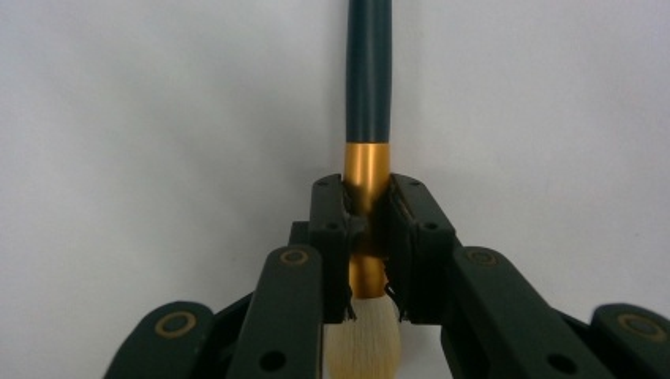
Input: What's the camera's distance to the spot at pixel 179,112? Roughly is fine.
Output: 12 centimeters
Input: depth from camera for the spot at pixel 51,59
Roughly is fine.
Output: 12 centimeters
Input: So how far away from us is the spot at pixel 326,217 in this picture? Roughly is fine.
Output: 8 centimeters
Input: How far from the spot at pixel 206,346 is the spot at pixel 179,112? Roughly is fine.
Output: 9 centimeters
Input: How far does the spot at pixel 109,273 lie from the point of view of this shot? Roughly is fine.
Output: 13 centimeters
